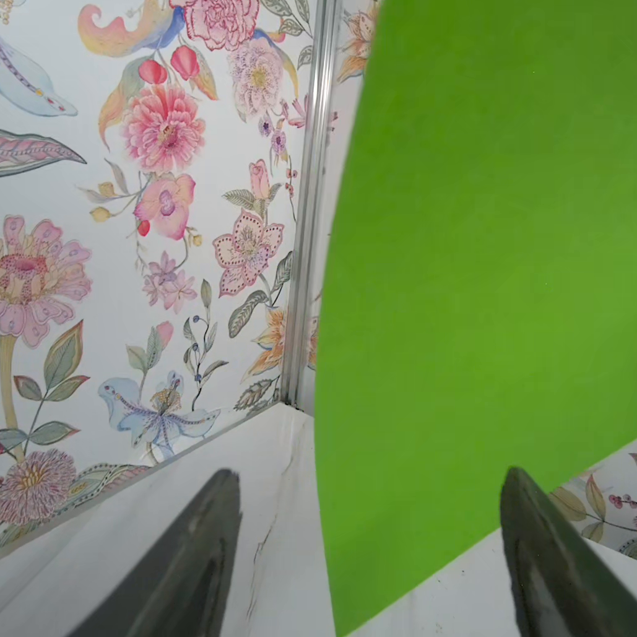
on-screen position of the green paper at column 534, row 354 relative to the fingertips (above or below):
above
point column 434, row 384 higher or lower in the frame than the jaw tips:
higher
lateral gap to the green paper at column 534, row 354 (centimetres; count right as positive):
6
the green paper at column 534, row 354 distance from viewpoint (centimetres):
14
